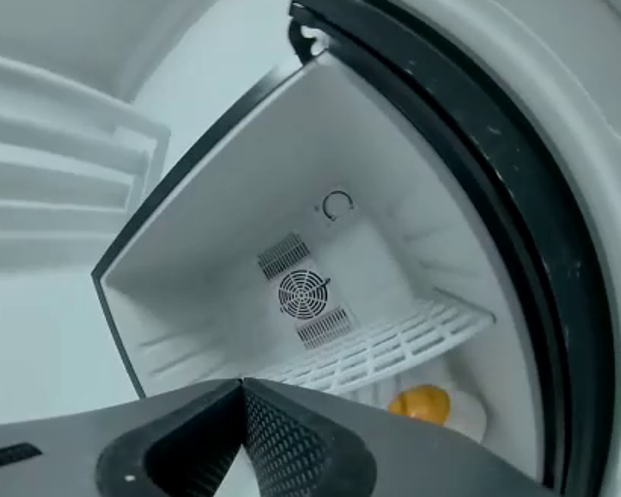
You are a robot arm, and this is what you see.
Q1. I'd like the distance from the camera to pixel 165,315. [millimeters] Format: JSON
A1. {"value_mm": 293}

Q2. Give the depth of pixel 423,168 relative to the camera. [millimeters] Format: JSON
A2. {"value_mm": 160}

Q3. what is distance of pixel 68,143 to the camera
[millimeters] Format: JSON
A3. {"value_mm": 529}

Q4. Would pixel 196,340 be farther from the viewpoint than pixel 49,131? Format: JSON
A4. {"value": false}

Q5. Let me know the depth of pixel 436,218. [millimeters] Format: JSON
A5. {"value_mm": 189}

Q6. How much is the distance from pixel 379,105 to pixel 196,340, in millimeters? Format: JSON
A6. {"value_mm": 383}

